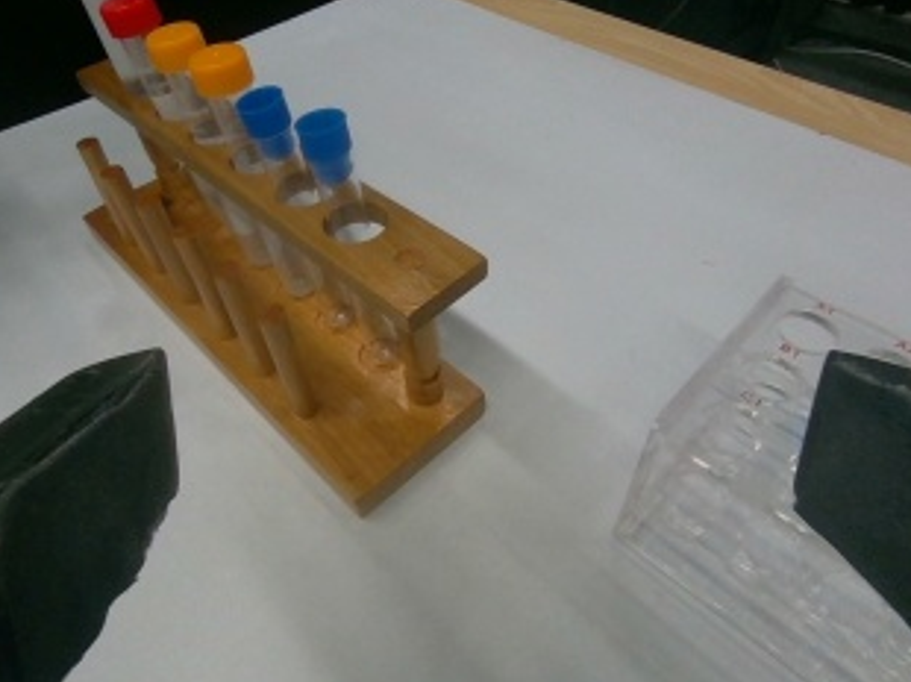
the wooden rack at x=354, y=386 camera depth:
0.26 m.
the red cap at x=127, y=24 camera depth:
0.25 m.
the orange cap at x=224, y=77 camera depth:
0.22 m.
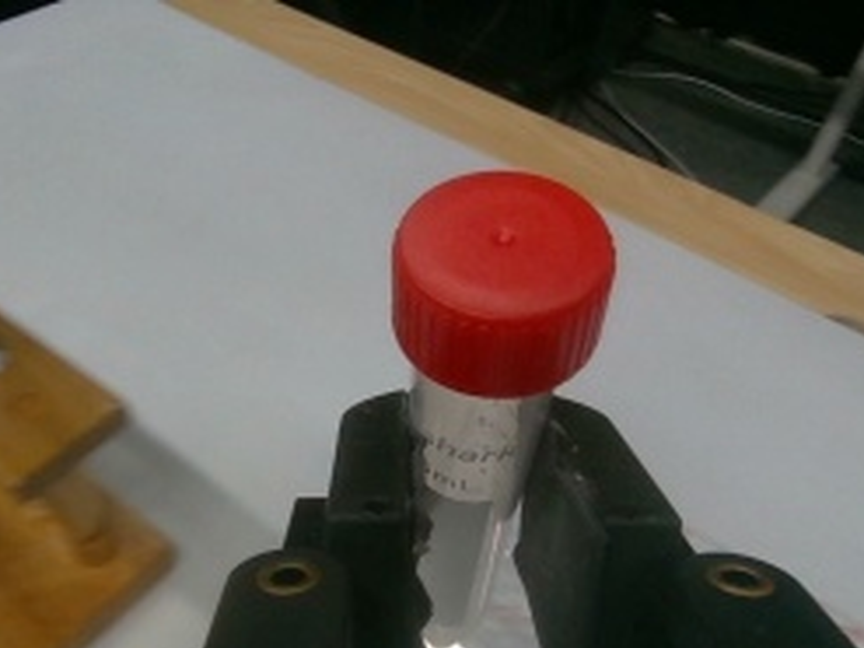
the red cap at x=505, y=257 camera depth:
0.07 m.
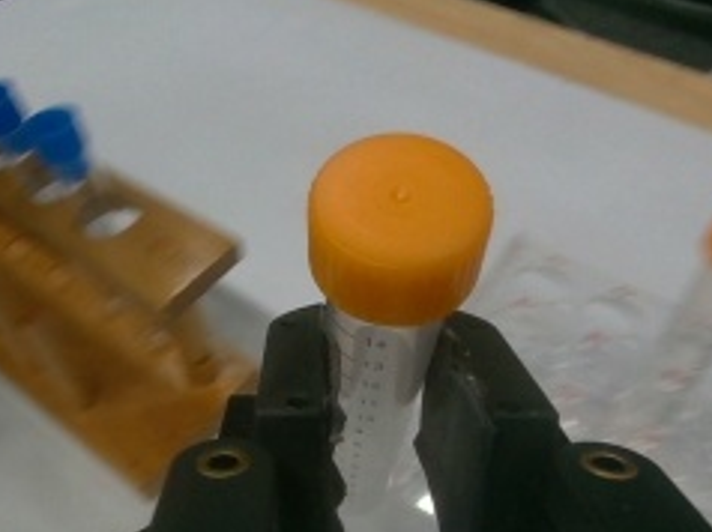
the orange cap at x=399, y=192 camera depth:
0.07 m.
